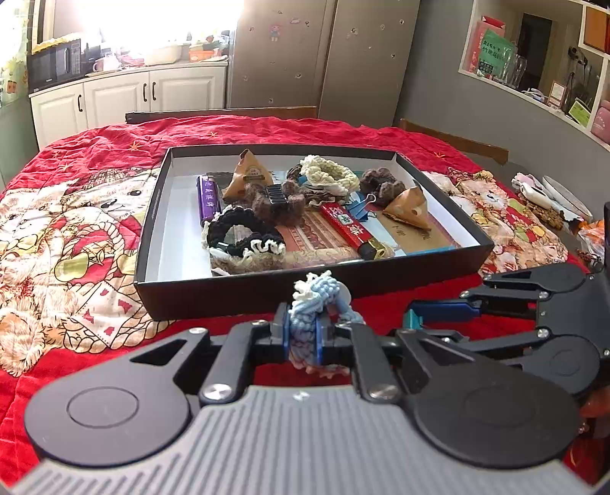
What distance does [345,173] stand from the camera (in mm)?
308

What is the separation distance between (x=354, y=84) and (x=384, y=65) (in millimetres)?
208

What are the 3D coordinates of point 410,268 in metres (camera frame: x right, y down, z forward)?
(0.086, 0.021, 0.214)

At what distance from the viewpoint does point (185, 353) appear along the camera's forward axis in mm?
77

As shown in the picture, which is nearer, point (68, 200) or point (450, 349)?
point (450, 349)

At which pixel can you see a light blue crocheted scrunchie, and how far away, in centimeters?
(317, 293), 14.1 centimeters

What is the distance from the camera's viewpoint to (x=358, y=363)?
76 millimetres

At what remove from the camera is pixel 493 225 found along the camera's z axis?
1.149ft

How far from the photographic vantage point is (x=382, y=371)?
7.0cm

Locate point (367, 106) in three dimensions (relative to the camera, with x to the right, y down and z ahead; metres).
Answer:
(0.349, -0.726, 1.366)

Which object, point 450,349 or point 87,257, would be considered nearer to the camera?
point 450,349

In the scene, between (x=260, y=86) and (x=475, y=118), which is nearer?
(x=475, y=118)

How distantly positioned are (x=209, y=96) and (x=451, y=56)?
1334mm

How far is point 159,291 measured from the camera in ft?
0.516

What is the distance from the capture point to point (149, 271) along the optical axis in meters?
0.184

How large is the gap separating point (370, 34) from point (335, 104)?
432 mm

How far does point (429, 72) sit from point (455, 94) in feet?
0.725

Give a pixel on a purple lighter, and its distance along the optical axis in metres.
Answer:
(207, 198), 0.263 metres

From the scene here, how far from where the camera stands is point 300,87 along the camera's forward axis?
4.013 ft

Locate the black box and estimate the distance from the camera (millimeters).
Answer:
(229, 297), 177 millimeters
